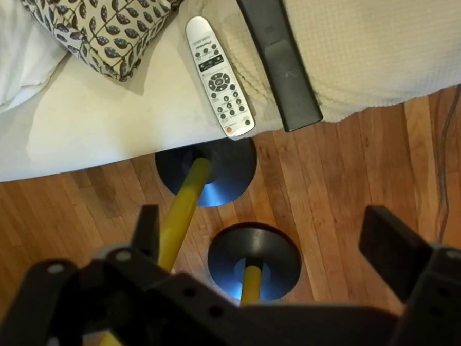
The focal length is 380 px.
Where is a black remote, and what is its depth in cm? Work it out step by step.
Position in the image: (277, 50)
Endpoints: (263, 63), (298, 50)
Apparent size = √((298 - 263)² + (63 - 50)²) = 37 px
Actual size ≈ 4.6 cm
Distance from the camera = focal length × actual size / apparent size = 380 × 4.6 / 37 = 47.2 cm
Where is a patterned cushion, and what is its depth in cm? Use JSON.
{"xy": [105, 24], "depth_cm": 48.5}
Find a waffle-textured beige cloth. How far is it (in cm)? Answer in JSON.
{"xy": [393, 46], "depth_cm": 47.1}
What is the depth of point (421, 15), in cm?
45.3
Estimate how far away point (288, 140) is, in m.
1.20
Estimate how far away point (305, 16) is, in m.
0.48
